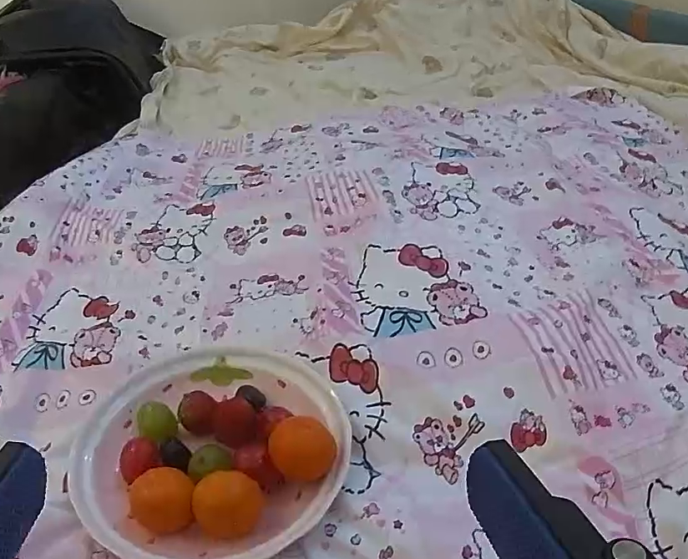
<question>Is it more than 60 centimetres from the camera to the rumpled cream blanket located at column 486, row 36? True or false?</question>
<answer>true</answer>
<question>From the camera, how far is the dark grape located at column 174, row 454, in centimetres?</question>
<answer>32.8 centimetres</answer>
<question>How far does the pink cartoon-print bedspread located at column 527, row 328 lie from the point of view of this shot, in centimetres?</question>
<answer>39.4 centimetres</answer>
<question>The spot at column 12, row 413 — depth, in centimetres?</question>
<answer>35.3 centimetres</answer>
